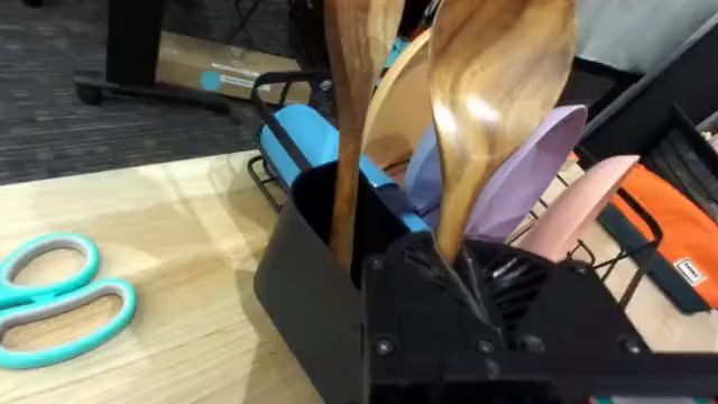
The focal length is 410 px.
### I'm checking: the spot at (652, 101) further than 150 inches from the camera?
no

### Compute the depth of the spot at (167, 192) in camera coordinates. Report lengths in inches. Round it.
12 inches or so.

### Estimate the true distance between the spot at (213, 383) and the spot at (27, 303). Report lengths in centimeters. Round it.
11 centimeters or so.

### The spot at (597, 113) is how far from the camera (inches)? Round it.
78 inches or so.

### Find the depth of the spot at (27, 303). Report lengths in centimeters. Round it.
It's 23 centimeters away.

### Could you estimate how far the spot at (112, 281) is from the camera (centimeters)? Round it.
Roughly 25 centimeters from the viewpoint.

